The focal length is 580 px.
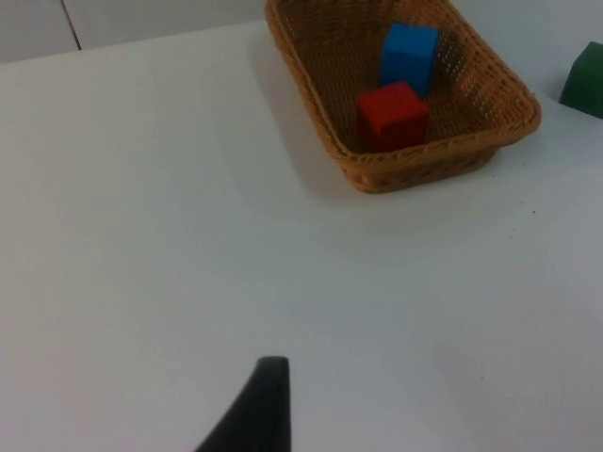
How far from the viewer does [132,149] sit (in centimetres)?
59.4

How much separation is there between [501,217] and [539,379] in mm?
157

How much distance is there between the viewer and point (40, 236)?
0.522m

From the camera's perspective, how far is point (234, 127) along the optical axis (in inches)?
24.10

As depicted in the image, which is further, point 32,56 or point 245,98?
point 32,56

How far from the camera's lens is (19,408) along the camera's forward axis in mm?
419

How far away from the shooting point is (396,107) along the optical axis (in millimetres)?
526

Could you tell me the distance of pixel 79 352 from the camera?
0.447 metres

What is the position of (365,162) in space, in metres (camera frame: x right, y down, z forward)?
(0.049, -0.062, 0.478)

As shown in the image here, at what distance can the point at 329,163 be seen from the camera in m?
0.573

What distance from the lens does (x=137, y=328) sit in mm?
459

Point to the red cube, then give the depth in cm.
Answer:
[393,113], 52.2 cm

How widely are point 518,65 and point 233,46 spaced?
33.6 cm

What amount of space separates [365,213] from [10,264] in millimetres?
313

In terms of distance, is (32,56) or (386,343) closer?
(386,343)

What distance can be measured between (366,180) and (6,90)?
1.439 ft

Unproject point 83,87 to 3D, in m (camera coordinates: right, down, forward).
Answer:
(-0.253, -0.171, 0.665)
